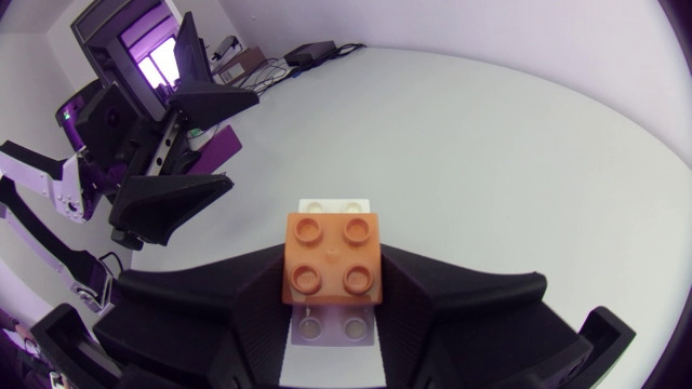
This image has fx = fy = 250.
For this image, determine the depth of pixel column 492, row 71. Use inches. Somewhere near 16 inches.
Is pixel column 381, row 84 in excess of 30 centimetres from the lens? Yes
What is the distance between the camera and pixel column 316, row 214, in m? About 0.09 metres.
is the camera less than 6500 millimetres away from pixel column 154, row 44 Yes
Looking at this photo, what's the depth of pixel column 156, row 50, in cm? I'd estimate 274 centimetres.
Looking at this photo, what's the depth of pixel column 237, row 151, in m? Roughly 0.58 metres from the viewpoint.
